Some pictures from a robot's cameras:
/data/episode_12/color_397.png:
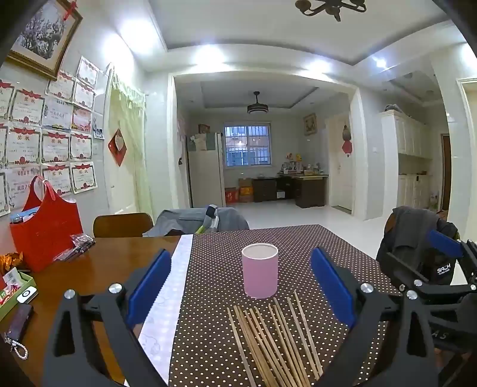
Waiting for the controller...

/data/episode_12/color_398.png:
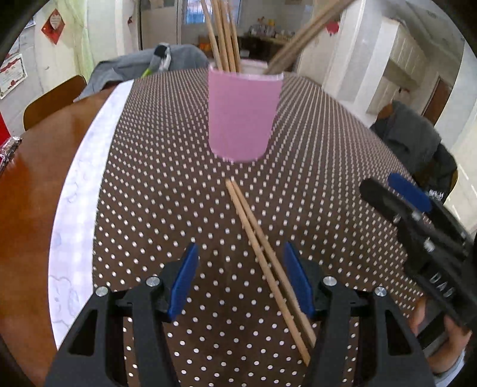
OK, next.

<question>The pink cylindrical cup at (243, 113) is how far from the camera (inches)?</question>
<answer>7.1</answer>
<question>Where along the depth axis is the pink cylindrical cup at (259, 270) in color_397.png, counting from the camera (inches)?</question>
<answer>14.7</answer>
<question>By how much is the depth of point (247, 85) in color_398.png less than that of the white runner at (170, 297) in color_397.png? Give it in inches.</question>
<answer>8.9</answer>
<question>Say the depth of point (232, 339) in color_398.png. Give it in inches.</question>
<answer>4.6</answer>
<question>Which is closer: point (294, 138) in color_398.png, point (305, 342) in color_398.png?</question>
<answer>point (305, 342) in color_398.png</answer>
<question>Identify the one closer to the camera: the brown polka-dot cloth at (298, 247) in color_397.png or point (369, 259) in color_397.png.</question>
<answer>point (369, 259) in color_397.png</answer>
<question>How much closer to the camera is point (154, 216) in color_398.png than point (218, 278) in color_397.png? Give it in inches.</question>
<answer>11.6</answer>
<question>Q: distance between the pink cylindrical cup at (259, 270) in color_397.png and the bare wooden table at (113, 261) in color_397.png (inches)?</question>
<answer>21.0</answer>
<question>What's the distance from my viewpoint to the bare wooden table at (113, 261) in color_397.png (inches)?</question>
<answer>20.7</answer>
